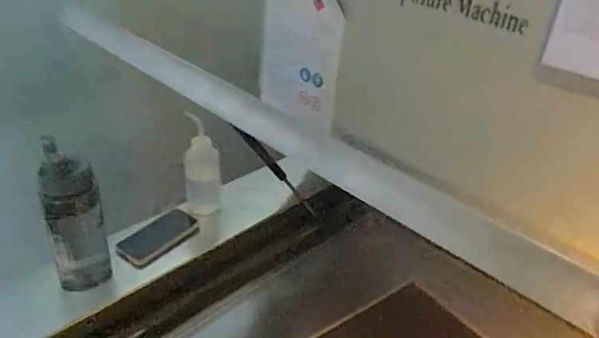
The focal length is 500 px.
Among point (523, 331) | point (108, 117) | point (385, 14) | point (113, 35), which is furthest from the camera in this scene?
point (108, 117)

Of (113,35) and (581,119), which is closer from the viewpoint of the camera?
(113,35)

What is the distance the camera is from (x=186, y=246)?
101.2 cm

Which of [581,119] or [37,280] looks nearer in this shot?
[581,119]

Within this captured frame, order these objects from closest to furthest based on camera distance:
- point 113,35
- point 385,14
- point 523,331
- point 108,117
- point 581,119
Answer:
point 113,35 → point 581,119 → point 385,14 → point 523,331 → point 108,117

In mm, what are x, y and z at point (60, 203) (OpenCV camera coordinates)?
(-385, 56, 805)

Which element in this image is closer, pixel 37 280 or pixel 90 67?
pixel 37 280

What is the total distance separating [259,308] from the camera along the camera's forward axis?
3.068ft

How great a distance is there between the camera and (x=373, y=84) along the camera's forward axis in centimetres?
99.8

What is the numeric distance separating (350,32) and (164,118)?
439 millimetres

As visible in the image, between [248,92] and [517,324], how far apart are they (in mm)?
738

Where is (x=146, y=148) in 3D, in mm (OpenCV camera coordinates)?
(-349, -46, 1133)

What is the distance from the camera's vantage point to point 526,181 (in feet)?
2.595

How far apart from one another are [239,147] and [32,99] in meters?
0.492

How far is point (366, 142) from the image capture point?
3.609ft

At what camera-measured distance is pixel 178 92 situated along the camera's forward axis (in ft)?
3.373

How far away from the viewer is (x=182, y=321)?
913mm

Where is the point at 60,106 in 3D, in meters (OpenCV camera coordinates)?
(-0.550, -0.144, 1.146)

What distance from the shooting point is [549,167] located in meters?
0.754

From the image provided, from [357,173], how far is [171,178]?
430 millimetres

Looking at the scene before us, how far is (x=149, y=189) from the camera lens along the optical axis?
1.184 m

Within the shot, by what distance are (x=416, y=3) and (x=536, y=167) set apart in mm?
317

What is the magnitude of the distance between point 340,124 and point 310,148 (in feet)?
0.320
